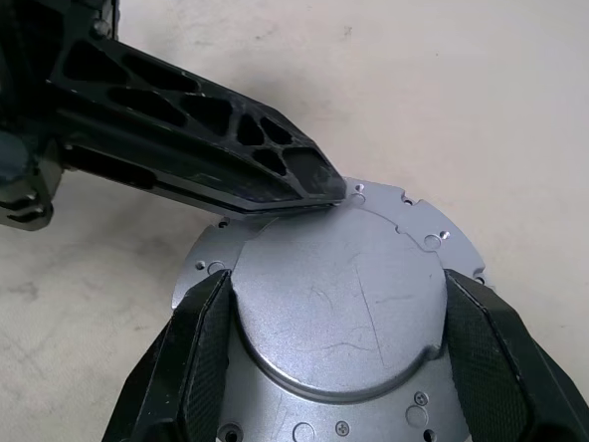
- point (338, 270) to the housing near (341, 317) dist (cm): 1.3
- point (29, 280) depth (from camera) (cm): 13.9
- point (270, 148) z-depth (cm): 10.1
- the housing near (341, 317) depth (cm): 9.5
